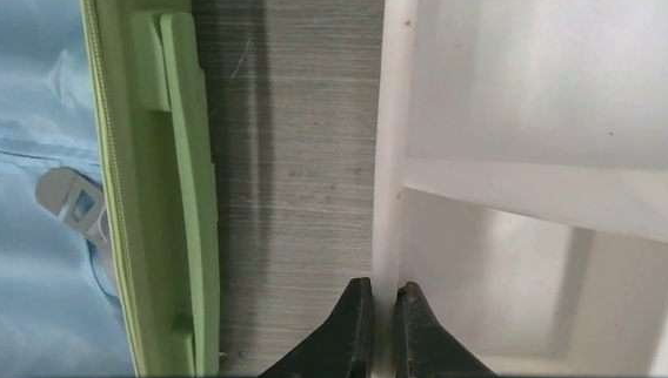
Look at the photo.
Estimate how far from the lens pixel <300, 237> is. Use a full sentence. The distance from the camera to pixel <300, 237> is 37.5cm.
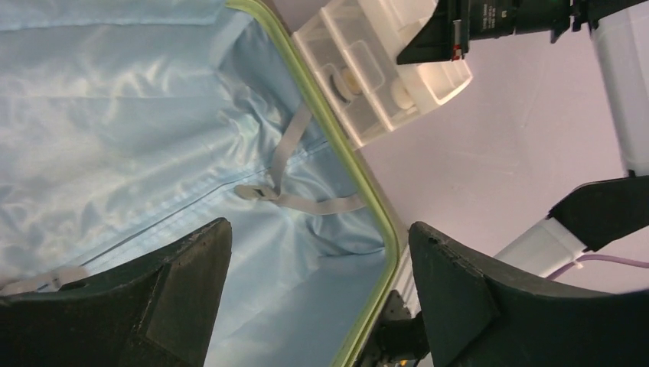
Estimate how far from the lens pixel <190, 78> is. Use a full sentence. The distance from the camera to pixel <190, 78> is 44.6cm.
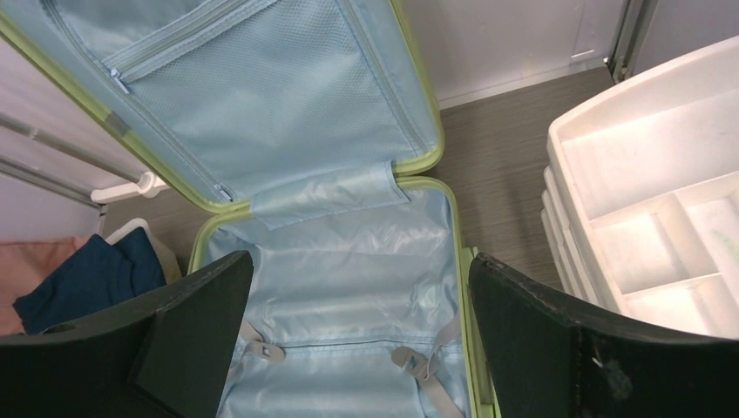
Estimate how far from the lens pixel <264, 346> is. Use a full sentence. The distance from the camera to pixel <264, 346> is 61.0cm.
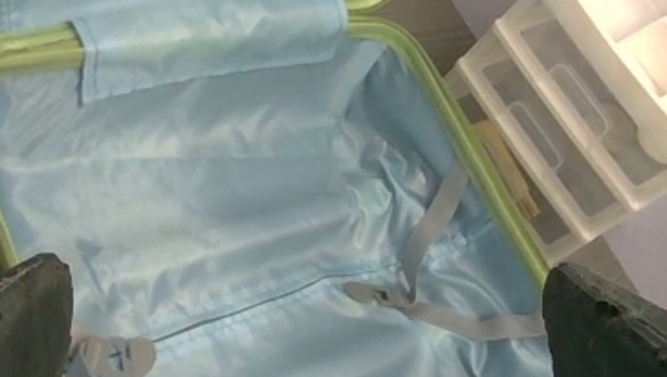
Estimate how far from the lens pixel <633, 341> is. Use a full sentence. The distance from the camera to pixel <633, 341> is 10.6cm.
